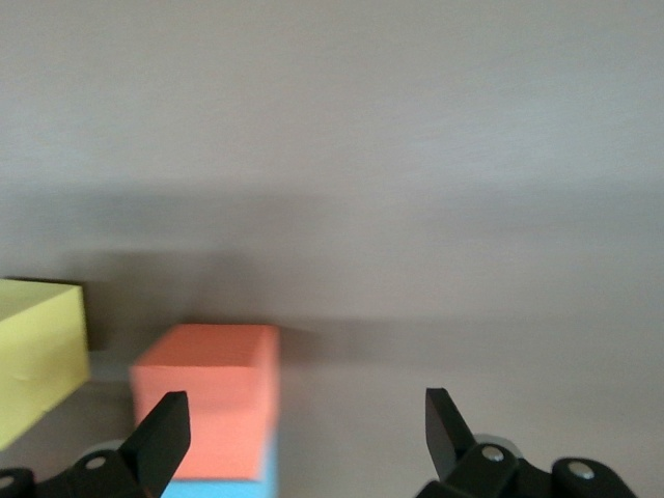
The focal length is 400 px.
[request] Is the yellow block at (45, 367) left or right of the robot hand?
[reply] It's left for the yellow block at (45, 367).
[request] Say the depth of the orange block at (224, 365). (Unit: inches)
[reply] Close to 7.5 inches.
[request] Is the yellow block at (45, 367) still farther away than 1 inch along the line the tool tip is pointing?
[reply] yep
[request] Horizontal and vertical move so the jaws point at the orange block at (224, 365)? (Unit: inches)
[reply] 1.6 inches to the left and 0.1 inches up.
